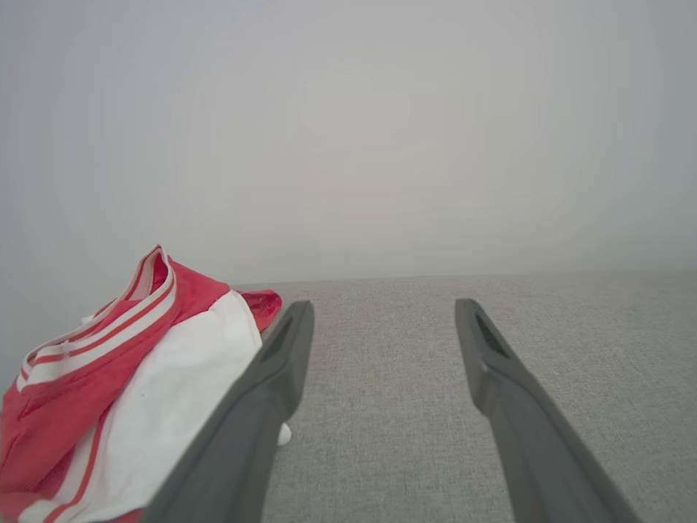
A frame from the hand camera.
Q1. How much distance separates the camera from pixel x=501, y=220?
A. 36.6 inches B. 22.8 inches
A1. B

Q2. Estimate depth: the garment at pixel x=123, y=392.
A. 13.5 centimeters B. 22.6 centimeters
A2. B

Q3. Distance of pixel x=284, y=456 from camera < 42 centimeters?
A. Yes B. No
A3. A

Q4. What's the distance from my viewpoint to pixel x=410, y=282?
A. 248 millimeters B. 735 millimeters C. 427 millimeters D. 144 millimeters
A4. C

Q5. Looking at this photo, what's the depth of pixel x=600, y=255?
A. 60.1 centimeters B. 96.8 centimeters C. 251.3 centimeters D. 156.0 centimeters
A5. A

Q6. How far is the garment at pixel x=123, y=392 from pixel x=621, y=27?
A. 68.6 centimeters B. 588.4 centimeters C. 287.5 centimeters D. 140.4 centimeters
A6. A

